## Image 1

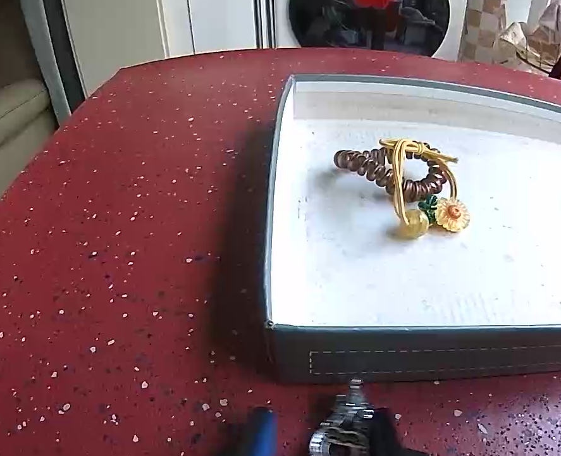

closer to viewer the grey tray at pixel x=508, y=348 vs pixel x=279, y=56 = grey tray at pixel x=508, y=348
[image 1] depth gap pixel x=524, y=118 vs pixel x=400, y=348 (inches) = 5.9
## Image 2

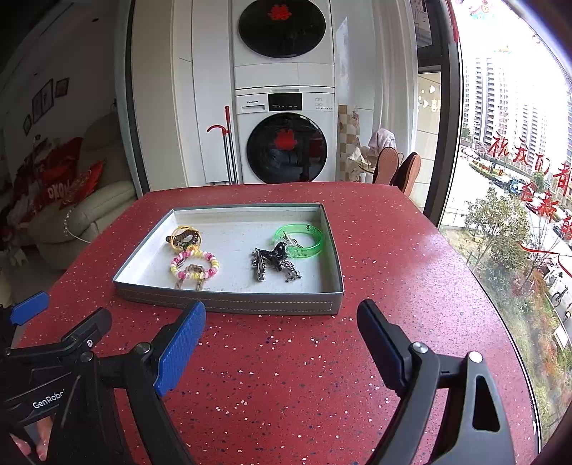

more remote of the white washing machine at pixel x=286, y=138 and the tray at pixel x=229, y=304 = white washing machine
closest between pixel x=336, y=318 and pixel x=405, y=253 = pixel x=336, y=318
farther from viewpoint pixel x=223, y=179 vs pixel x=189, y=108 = pixel x=223, y=179
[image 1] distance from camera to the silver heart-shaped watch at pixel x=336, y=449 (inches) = 4.3
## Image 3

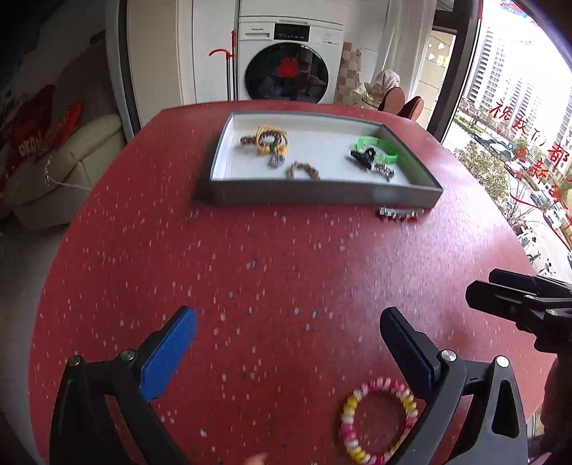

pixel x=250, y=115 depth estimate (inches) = 13.0
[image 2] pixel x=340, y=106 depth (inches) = 45.3
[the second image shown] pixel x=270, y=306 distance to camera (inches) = 8.8
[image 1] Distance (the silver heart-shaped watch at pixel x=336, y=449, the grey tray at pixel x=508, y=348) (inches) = 2.6
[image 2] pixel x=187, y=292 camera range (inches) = 8.6
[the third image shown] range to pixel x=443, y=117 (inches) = 32.0
